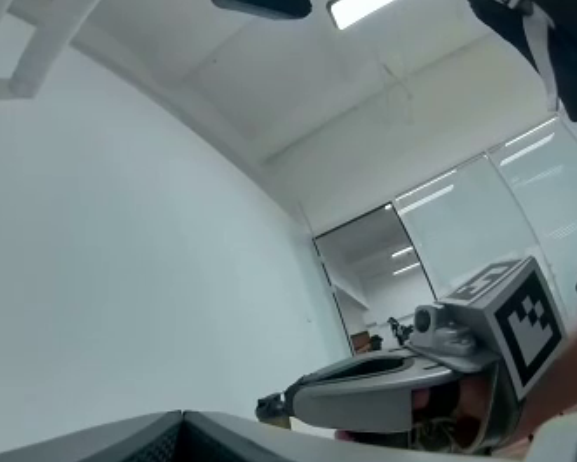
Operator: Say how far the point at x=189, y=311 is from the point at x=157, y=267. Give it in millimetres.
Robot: 174 millimetres
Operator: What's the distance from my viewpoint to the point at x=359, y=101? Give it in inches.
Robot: 126.4 inches
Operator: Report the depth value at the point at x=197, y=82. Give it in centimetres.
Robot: 220.6 centimetres
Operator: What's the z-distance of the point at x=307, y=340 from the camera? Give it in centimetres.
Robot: 168.2 centimetres
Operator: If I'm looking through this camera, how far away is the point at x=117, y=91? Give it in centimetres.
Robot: 99.2 centimetres
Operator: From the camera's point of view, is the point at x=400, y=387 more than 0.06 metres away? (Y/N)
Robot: Y
